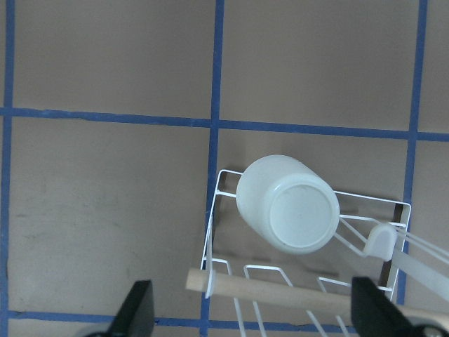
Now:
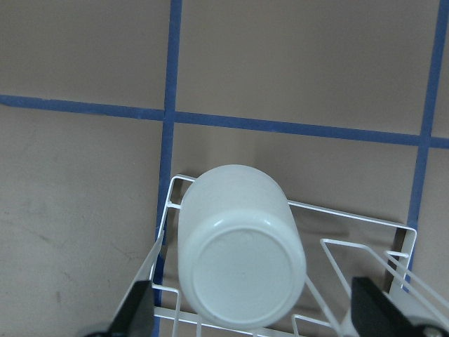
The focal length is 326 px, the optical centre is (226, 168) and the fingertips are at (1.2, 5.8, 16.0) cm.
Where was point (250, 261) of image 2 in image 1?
[305, 207]
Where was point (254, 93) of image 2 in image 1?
[280, 103]
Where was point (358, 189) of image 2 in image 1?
[364, 174]
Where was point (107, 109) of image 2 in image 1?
[166, 120]
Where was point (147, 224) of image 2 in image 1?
[199, 209]
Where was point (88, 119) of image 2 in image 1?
[151, 129]
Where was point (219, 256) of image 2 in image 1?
[284, 207]
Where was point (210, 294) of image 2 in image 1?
[280, 231]
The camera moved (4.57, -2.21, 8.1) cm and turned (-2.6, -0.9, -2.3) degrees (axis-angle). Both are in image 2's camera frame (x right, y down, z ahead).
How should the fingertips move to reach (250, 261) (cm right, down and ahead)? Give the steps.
In image 1: (305, 207)
Lens distortion: small
Corrected for the turn = (305, 207) rotated by (2.6, 0.9, 2.3) degrees = (309, 195)
Shift in y = 195 − 261 = -66 px
Pixels from centre = 195 − 168 = 27 px
Depth = (focal length × move down − pixels from centre × move ahead) ÷ shift = (326 × (-2.21) − 27 × 8.1) ÷ (-66) = (-720.46 − 218.7) ÷ (-66) = -939.16 ÷ (-66) = 14.2 cm
Right of the camera = (x − centre x) × depth ÷ focal length = (250 − 226) × 14.2 ÷ 326 = 1.0 cm
Down from the camera = (y − centre y) × depth ÷ focal length = (261 − 168) × 14.2 ÷ 326 = 4.1 cm
From the fingertips = (right, down, depth) − fingertips = (1.0, 4.1, 14.2) − (1.2, 5.8, 16.0) = (-0.2, -1.7, -1.8) cm
Between the fingers? no
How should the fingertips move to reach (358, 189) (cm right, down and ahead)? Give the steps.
In image 1: (364, 174)
Lens distortion: small
Corrected for the turn = (364, 174) rotated by (2.6, 0.9, 2.3) degrees = (370, 165)
Shift in y = 165 − 189 = -24 px
Pixels from centre = 165 − 168 = -3 px
Depth = (focal length × move down − pixels from centre × move ahead) ÷ shift = (326 × (-2.21) − (-3) × 8.1) ÷ (-24) = (-720.46 − (-24.3)) ÷ (-24) = -696.16 ÷ (-24) = 29.0 cm
Right of the camera = (x − centre x) × depth ÷ focal length = (358 − 226) × 29.0 ÷ 326 = 11.7 cm
Down from the camera = (y − centre y) × depth ÷ focal length = (189 − 168) × 29.0 ÷ 326 = 1.9 cm
From the fingertips = (right, down, depth) − fingertips = (11.7, 1.9, 29.0) − (1.2, 5.8, 16.0) = (10.5, -3.9, 13.0) cm
Between the fingers? no
